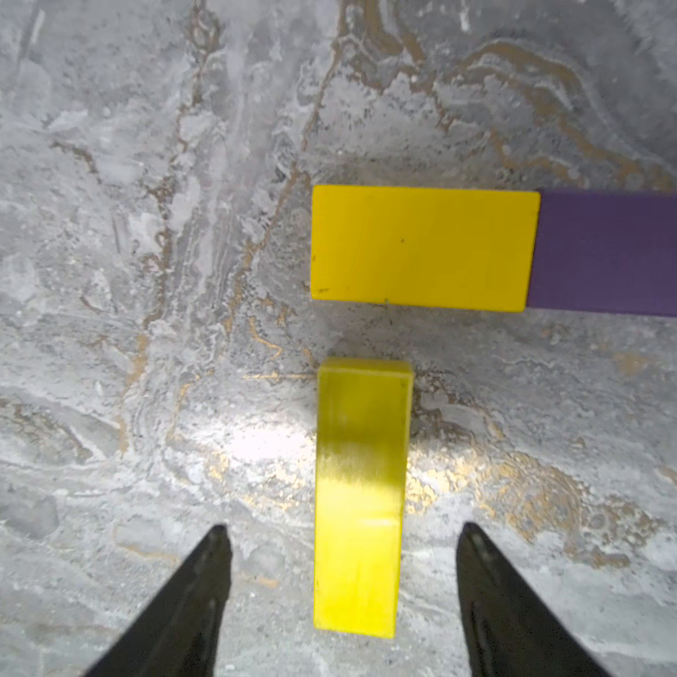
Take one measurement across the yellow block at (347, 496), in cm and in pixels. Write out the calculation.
Real size ≈ 2.9 cm
Edges: (315, 495), (405, 500)
Size in pixels = √((405 − 315)² + (500 − 495)²) = 90 px
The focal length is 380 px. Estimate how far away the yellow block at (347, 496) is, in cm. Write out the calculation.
Depth = focal length × real size / size in pixels = 380 × 2.9 / 90 = 12.2 cm
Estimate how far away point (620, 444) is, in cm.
12.6
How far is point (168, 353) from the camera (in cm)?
13.7
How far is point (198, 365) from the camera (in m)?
0.136
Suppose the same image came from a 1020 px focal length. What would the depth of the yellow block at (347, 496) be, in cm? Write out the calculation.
Depth = focal length × real size / size in pixels = 1020 × 2.9 / 90 = 32.9 cm
